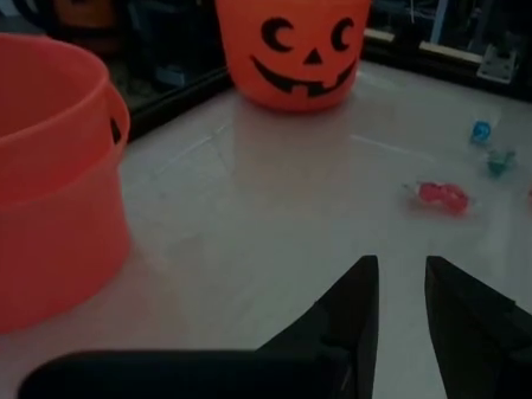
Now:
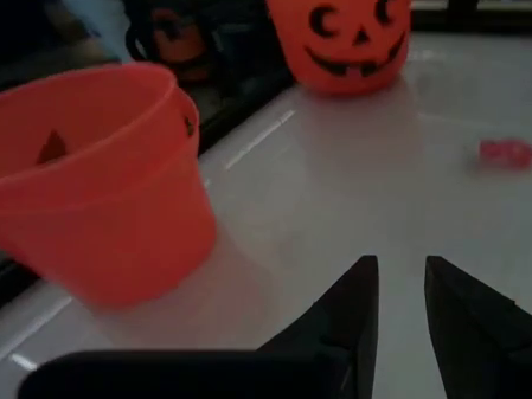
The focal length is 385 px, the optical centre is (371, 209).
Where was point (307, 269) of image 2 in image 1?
[236, 301]
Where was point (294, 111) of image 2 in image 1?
[231, 120]
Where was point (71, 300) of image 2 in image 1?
out of view
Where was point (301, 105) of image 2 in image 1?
[238, 114]
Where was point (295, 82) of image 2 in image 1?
[233, 87]
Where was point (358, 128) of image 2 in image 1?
[298, 149]
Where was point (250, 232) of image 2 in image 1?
[171, 252]
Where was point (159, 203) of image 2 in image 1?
[68, 215]
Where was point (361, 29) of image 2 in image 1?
[315, 50]
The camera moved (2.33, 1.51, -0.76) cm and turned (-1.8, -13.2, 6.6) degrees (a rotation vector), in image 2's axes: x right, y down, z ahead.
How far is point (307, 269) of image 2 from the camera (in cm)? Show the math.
Same point in image 1: (236, 301)
Lens distortion: small
Without the rotation = (236, 301) rotated by (1.8, 13.2, -6.6) degrees = (340, 293)
Disparity in x = 340 − 307 = 33 px
Pixels from centre = 340 − 371 = -31 px
Depth = (focal length × move right − pixels from centre × move ahead) ÷ disparity = (385 × 2.33 − (-31) × (-0.76)) ÷ 33 = (897.05 − 23.56) ÷ 33 = 873.49 ÷ 33 = 26.5 cm
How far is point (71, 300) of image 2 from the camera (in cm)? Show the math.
Same point in image 1: out of view, so can't triangulate
Depth by eye ≈ 26.9 cm
